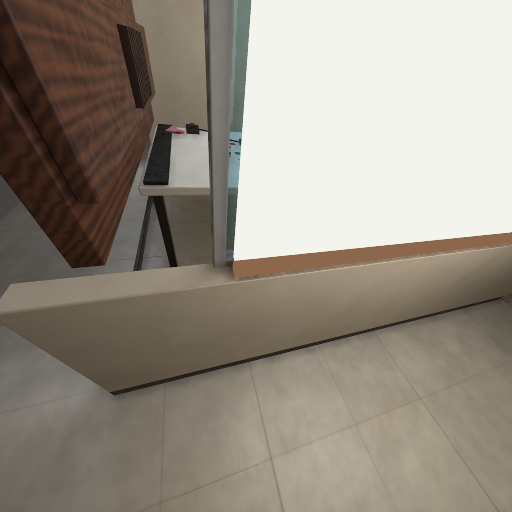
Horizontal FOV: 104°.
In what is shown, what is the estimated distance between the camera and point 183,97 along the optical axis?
2596 mm

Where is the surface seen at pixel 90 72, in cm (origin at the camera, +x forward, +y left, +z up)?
(70.5, 58.5, 64.9)

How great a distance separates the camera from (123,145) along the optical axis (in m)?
0.99

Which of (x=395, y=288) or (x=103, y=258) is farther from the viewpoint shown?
(x=395, y=288)

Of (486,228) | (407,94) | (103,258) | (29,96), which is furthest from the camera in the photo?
(486,228)

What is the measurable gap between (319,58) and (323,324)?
1.12m

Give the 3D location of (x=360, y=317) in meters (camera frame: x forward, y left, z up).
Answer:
(1.233, -0.647, -0.381)

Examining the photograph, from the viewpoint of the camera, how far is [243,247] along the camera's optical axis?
58.9 centimetres

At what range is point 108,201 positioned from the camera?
920 millimetres

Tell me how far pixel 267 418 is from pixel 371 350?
86.8 centimetres

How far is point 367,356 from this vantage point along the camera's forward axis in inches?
55.01

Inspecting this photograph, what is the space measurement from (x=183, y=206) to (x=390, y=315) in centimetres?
233.8

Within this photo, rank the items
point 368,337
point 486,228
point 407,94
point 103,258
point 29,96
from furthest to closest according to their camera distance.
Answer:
point 368,337
point 486,228
point 103,258
point 29,96
point 407,94

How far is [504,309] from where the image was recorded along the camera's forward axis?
189.3cm

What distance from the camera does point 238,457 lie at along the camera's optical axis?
961mm

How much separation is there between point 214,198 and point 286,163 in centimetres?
19.1

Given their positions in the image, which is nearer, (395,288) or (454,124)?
(454,124)

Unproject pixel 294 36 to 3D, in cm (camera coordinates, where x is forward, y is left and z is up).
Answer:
(30.4, -5.9, 33.5)

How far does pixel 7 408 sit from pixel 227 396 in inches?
42.17

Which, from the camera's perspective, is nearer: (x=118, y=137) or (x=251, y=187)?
(x=251, y=187)

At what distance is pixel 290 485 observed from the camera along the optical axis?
91.8cm

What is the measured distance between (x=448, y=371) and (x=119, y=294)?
2046mm

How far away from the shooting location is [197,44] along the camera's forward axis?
230.5 centimetres
